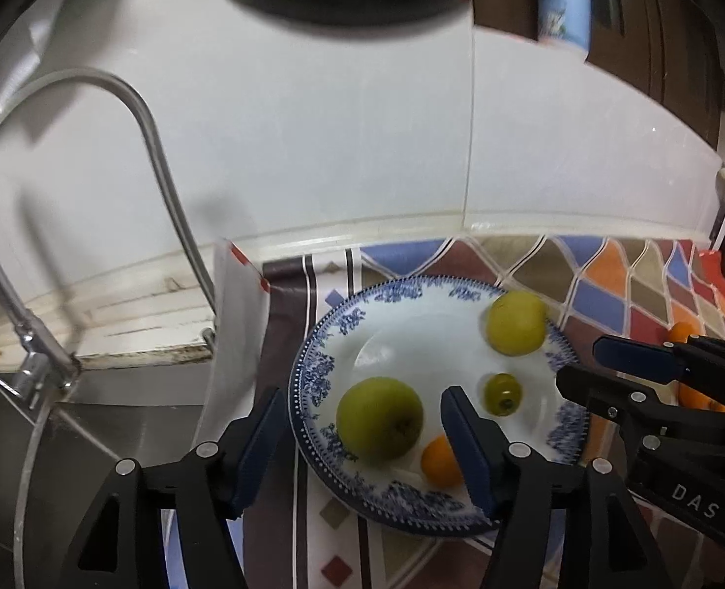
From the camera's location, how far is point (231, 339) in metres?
0.192

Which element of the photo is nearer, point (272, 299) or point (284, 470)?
point (284, 470)

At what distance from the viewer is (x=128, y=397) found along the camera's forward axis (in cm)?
22.4

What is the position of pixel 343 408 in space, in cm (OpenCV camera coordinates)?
(-1.0, 6.0, 15.2)

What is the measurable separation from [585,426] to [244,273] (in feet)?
0.915

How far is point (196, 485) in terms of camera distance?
5.6 centimetres

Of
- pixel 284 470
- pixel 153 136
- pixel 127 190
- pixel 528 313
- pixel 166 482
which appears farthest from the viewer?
pixel 127 190

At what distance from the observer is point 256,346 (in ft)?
0.768

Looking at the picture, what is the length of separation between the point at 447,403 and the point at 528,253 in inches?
9.45

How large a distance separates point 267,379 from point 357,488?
0.358ft

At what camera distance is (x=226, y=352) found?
0.592ft

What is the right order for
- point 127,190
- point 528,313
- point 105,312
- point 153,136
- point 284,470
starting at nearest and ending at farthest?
1. point 153,136
2. point 284,470
3. point 528,313
4. point 127,190
5. point 105,312

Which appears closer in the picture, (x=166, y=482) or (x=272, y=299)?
(x=166, y=482)

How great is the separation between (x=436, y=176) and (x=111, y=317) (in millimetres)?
402

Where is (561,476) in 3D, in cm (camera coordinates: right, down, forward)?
(5.7, 5.1, 6.0)

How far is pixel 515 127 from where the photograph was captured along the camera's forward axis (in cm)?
22.7

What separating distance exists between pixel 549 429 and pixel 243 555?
0.212m

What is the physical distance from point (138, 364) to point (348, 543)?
0.890ft

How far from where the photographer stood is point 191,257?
172 mm

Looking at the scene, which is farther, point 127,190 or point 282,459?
point 127,190

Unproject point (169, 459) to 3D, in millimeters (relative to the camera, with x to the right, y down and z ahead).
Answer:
(-158, 132, 183)

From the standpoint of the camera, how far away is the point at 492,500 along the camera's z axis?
0.060 m

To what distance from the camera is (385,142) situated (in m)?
0.233
